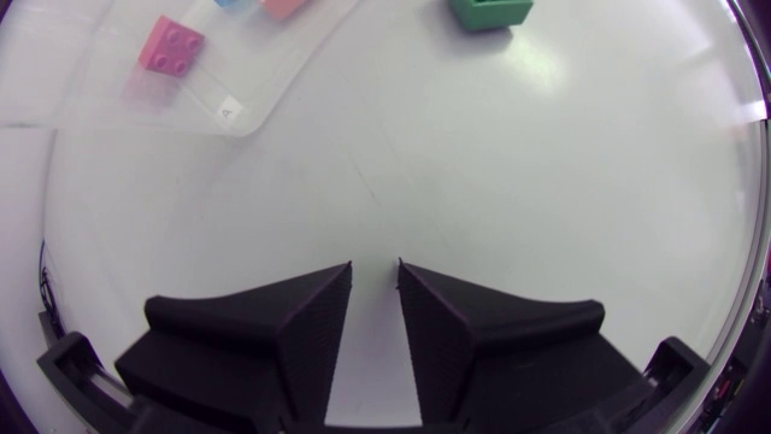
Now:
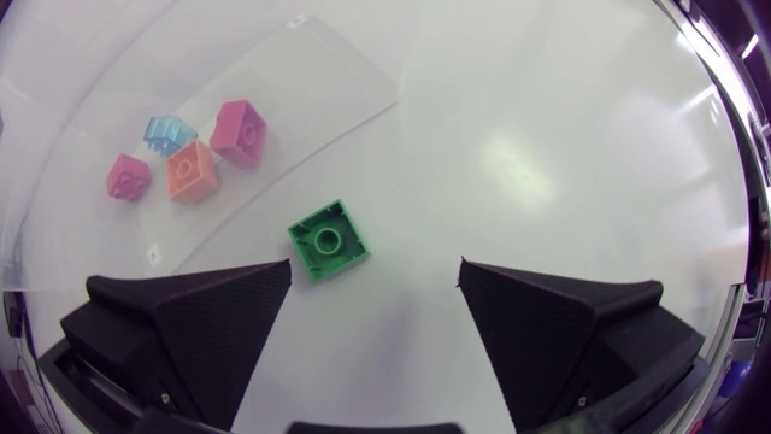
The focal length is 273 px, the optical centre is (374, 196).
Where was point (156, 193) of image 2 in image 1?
[213, 48]
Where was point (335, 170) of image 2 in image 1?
out of view
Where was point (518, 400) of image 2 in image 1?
on the gripper
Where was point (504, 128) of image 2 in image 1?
out of view
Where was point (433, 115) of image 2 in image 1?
out of view
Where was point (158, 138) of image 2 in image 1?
out of view
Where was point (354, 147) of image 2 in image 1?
out of view
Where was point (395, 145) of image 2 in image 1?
out of view
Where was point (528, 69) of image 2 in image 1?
out of view
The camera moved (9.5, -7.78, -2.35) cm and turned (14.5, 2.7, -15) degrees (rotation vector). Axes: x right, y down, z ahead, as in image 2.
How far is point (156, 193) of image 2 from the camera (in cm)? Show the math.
In image 1: (213, 48)
Lens distortion: too large to triangulate
Depth by eye: about 17.1 cm
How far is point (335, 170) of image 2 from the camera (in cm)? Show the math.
In image 1: out of view, so can't triangulate
Depth by eye: about 16.5 cm
